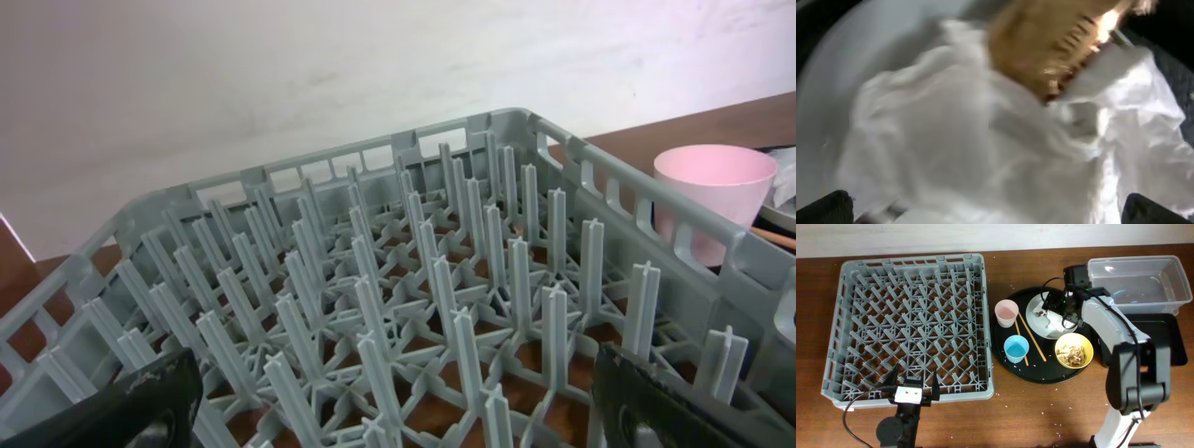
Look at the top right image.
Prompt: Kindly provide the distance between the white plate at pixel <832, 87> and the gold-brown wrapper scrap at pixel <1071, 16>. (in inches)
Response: approx 5.3 in

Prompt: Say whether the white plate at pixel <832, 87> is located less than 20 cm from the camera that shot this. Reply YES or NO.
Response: YES

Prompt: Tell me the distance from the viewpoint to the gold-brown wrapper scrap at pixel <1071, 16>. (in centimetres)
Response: I'd say 11.6 cm.

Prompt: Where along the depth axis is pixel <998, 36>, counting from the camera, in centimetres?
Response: The depth is 12.4 cm.

